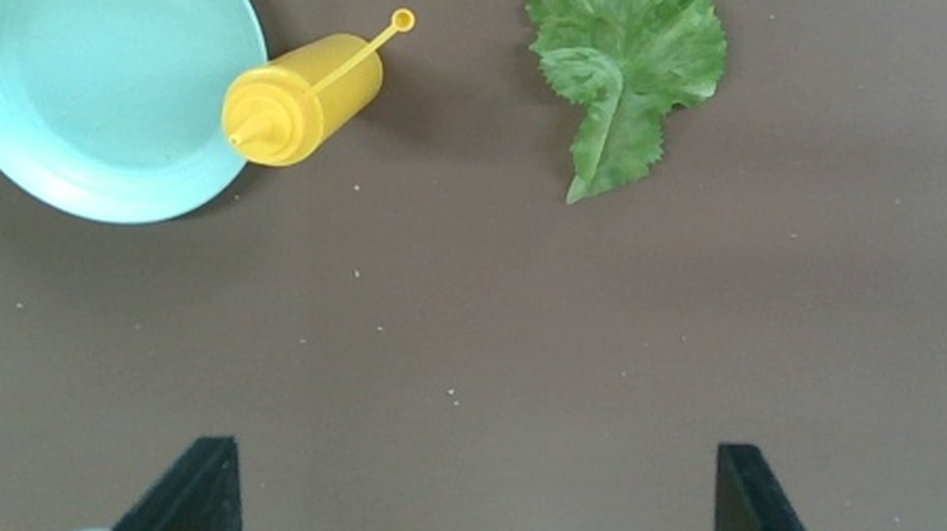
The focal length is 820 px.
If the picture were reflected across its vertical centre line, is the lettuce leaf then to the left or right of the bottle seen at (307, 97)?
left
Would the test x > width / 2 evaluate to true for the lettuce leaf?
yes
If this photo were mirrored horizontally, on which side of the gripper would the bottle seen at (307, 97) appear, right or left?
right
